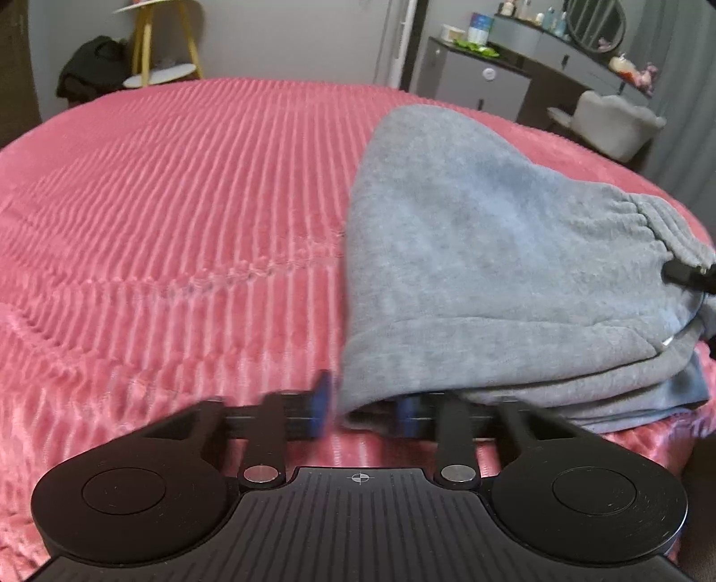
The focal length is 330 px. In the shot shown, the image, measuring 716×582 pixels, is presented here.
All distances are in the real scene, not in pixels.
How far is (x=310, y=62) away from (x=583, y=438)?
190.4 cm

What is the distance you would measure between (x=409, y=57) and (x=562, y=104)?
76.7 centimetres

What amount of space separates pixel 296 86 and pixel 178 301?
1.435 ft

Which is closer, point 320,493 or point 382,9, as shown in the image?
point 320,493

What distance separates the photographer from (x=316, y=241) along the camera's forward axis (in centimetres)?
23.8

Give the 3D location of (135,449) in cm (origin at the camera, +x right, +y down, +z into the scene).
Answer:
(-5.5, 3.8, 6.2)

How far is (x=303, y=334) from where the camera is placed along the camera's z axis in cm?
19.3

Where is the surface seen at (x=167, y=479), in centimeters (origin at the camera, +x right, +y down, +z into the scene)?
(-4.2, 4.0, 5.5)

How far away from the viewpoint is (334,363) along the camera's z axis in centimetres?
18.2

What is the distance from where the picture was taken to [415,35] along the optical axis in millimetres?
1123

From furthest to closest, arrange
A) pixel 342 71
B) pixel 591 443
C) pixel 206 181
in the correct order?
pixel 342 71 → pixel 206 181 → pixel 591 443

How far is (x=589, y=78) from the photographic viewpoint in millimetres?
1014

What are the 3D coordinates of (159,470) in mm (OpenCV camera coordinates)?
(-45, 40, 57)

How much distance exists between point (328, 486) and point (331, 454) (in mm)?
80

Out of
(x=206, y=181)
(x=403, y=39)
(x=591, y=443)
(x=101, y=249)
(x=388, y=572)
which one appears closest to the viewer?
(x=388, y=572)

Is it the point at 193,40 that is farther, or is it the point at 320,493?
the point at 193,40

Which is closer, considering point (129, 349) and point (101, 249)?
point (129, 349)

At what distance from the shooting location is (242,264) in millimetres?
216

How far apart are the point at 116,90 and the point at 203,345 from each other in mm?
1800

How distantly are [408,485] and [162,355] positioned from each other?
6.63 inches

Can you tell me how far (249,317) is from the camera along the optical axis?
199mm

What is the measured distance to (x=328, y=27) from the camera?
4.251 ft

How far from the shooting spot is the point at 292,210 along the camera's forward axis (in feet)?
0.85
